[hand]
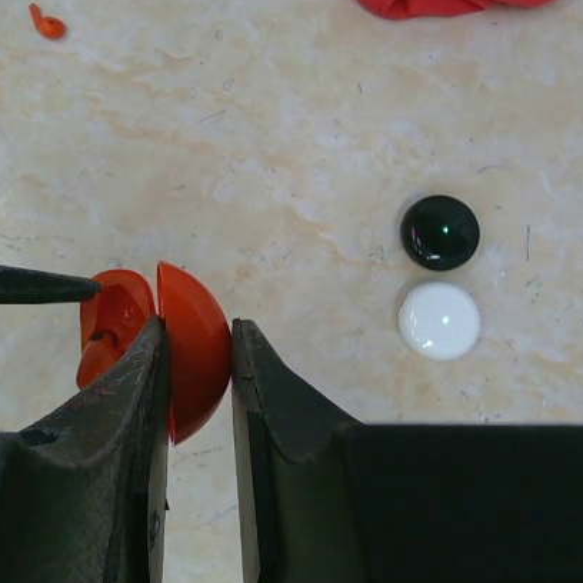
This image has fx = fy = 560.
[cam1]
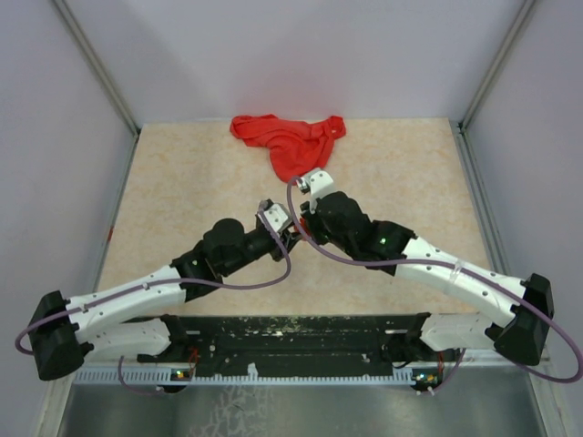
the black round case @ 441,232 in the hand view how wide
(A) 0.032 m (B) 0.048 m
(B) 0.048 m

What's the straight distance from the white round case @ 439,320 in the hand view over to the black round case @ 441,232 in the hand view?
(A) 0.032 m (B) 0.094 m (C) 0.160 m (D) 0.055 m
(D) 0.055 m

